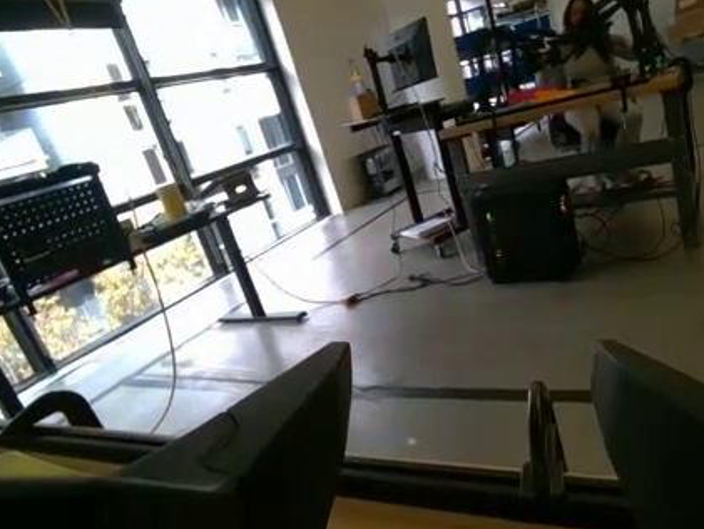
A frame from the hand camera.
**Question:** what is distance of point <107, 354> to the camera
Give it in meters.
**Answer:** 3.5

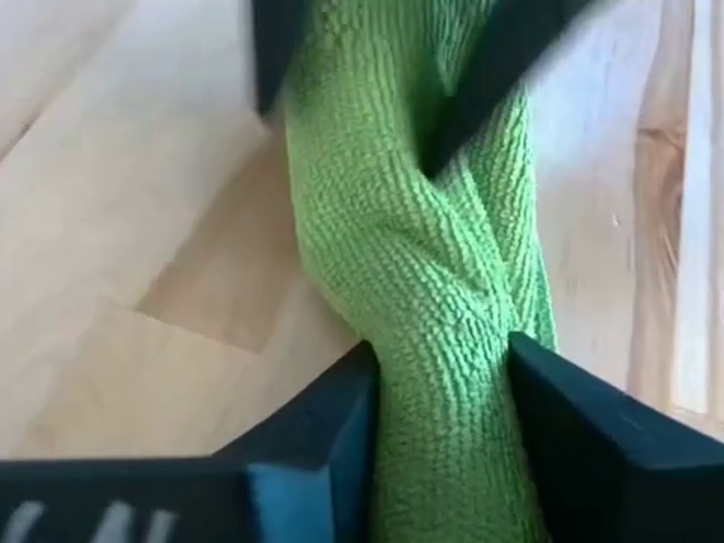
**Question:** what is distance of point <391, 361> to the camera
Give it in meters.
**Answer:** 0.1

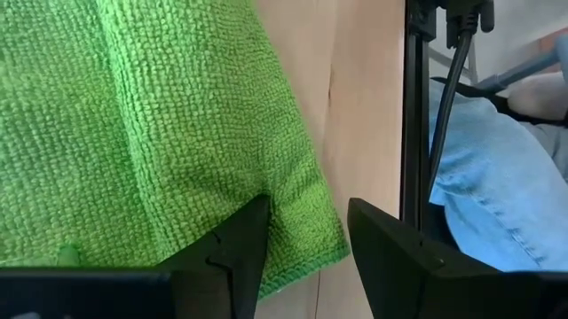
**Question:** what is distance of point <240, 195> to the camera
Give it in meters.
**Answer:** 0.1

